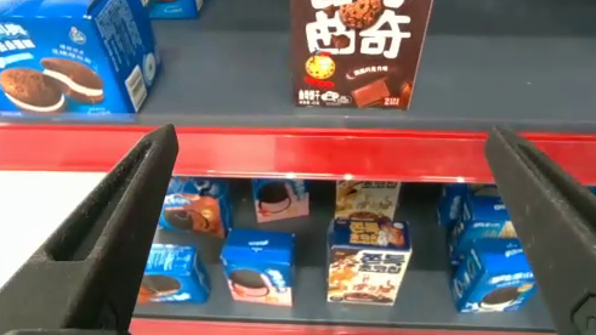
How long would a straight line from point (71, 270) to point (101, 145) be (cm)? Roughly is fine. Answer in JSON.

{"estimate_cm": 25}

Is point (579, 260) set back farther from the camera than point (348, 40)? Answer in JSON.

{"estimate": false}

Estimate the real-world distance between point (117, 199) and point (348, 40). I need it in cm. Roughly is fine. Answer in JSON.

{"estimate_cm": 21}

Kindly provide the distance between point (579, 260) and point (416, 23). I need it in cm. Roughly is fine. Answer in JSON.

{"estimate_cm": 21}

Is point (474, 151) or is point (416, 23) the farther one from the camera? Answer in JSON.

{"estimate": "point (474, 151)"}

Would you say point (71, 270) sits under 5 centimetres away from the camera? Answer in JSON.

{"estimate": false}

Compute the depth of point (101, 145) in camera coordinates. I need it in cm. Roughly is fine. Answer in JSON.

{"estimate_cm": 30}

